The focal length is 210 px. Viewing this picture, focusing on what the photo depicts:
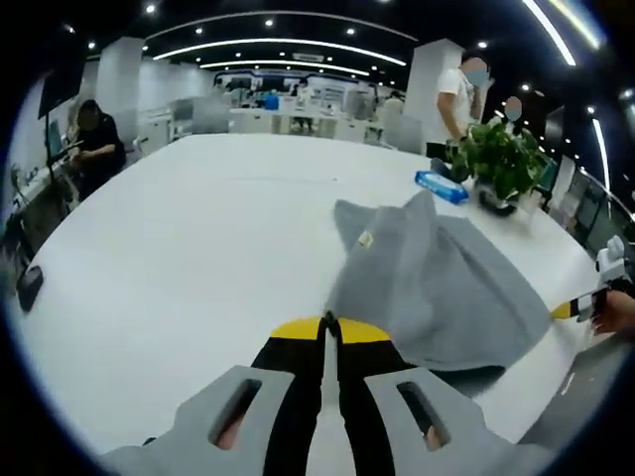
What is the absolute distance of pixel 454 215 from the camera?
1.466 feet

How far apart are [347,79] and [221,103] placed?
4.60 m

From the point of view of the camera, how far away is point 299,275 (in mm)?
230

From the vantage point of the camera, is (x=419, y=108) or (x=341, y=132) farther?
(x=419, y=108)

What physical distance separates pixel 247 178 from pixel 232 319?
35.2cm

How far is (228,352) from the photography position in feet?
0.46

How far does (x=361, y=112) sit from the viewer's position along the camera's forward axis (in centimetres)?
306.4

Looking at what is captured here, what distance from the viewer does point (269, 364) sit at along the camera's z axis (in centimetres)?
6.4

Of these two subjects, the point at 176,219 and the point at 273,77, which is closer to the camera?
the point at 176,219

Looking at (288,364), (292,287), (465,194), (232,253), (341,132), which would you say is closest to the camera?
(288,364)

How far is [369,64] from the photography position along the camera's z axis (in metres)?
4.44

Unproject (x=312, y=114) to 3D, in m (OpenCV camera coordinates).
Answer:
(-0.200, -1.674, 2.710)

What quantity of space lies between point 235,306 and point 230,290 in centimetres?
2.3

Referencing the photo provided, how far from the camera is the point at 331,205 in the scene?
1.245 ft

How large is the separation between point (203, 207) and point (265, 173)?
197mm

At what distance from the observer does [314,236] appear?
29.5 centimetres

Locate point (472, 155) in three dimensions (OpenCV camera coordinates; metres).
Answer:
(0.464, -0.239, 0.516)

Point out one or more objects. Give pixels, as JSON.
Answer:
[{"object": "raised grey towel", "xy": [427, 287]}]
